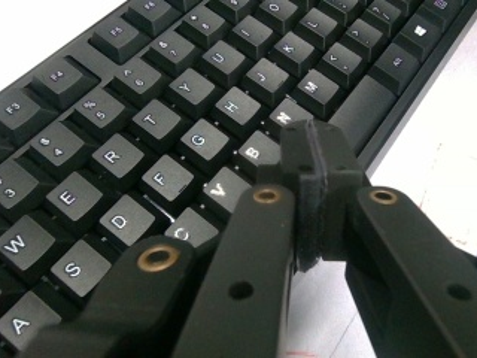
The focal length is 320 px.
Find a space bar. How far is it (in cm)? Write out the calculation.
Location: (358, 117)
Edge pixels: (346, 101), (378, 125)
Apparent span = √((378 − 346)² + (125 − 101)²) = 40 px
Physical span ≈ 1.6 cm
Distance = focal length × physical span ÷ apparent span = 320 × 1.6 ÷ 40 = 12.8 cm
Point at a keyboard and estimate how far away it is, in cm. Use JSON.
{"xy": [122, 140], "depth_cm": 11.5}
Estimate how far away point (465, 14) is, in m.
0.17
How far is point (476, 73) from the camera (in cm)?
17.1
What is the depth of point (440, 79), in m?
0.17
